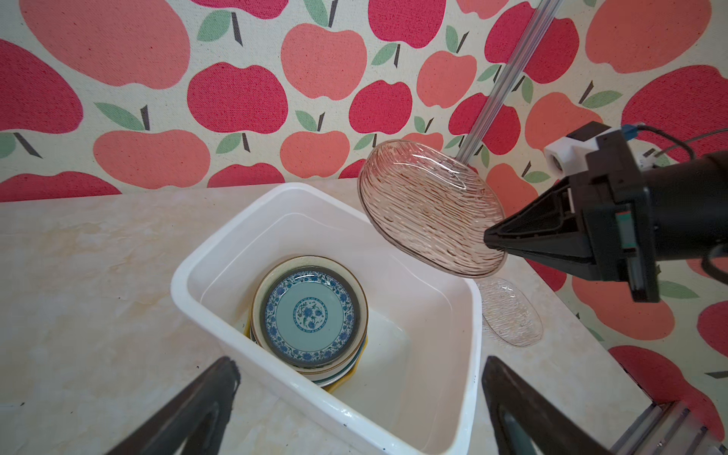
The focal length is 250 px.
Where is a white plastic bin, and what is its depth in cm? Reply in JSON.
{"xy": [438, 305], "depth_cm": 39.7}
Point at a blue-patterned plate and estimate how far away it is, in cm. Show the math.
Pixel: (309, 305)
Edge pixels: (263, 280), (361, 345)
Size in pixels = √((361 − 263)² + (345 − 280)²) = 118 px
Real size ≈ 17.7 cm
Depth = focal length × real size / size in pixels = 250 × 17.7 / 118 = 37.5 cm
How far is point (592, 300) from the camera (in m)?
0.628
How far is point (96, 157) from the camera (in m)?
0.479
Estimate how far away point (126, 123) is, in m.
0.464
